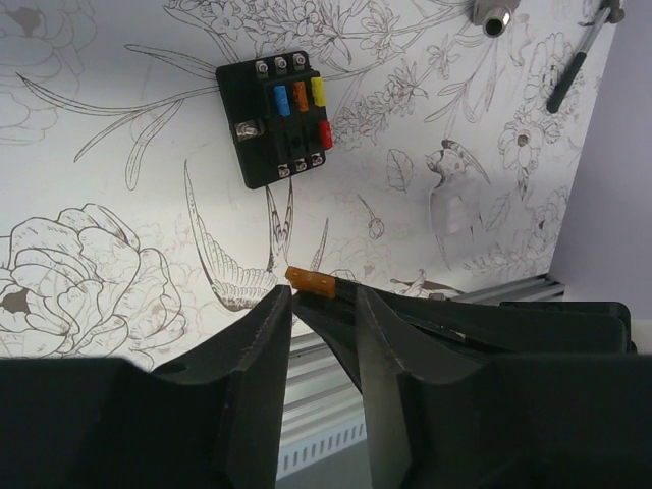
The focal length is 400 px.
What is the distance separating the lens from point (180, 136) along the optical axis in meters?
0.259

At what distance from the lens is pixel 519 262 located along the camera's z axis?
0.571 m

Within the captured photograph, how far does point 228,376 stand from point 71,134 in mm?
222

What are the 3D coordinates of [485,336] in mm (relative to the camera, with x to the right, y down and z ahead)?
(61, 35, 153)

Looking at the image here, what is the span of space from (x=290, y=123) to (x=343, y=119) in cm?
6.6

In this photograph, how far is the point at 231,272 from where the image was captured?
310mm

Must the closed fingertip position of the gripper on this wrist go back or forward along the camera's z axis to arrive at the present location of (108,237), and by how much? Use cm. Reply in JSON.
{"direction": "forward", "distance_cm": 10.3}

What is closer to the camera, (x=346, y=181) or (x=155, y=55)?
(x=155, y=55)

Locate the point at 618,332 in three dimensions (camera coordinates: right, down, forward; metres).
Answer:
(0.106, 0.031, 0.143)

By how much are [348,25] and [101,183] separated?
0.213 meters

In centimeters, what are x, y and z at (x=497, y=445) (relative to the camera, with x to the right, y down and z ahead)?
(1.3, 1.5, 3.0)

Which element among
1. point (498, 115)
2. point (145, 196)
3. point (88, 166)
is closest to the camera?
point (88, 166)

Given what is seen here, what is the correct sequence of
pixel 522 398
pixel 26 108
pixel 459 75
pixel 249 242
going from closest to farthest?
pixel 522 398
pixel 26 108
pixel 249 242
pixel 459 75

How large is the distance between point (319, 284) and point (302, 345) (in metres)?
0.236

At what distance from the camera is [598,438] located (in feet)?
0.098

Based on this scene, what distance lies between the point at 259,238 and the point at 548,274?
538 millimetres

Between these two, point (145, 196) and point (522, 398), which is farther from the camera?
point (145, 196)

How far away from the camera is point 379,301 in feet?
0.407

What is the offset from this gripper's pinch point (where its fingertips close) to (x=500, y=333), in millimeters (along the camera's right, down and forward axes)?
(73, 16, 3)

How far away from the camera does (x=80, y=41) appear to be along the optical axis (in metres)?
0.215

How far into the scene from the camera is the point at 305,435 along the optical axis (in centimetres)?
40.7

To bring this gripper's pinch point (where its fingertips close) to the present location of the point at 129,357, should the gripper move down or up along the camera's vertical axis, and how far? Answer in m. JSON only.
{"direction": "down", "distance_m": 0.061}

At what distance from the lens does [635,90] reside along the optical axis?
528 mm

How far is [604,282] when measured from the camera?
58.9 cm

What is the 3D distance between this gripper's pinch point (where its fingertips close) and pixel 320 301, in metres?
0.008

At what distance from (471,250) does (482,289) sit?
2.95 inches

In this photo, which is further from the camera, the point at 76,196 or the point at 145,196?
the point at 145,196
